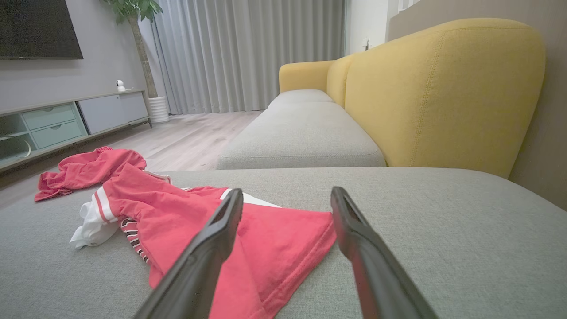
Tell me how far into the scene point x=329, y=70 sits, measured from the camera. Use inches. Approx. 98.8 inches
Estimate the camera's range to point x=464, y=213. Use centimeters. Approx. 29.8 centimeters
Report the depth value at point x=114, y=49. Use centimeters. Approx. 270.4 centimeters
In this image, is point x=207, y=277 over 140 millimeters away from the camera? Nope
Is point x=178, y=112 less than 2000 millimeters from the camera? Nope
